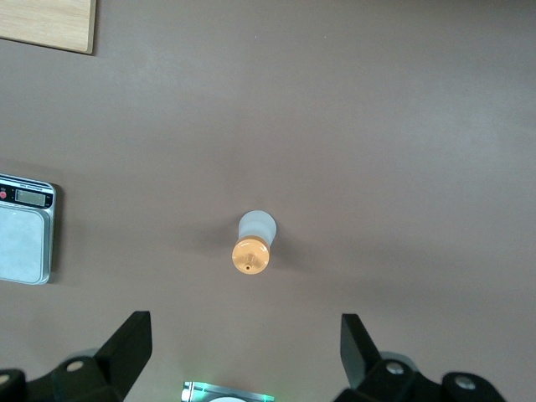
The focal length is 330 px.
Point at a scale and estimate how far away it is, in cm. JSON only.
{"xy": [27, 200], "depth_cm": 59.4}
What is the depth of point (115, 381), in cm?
11.7
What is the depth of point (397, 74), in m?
0.556
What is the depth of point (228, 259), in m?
0.627
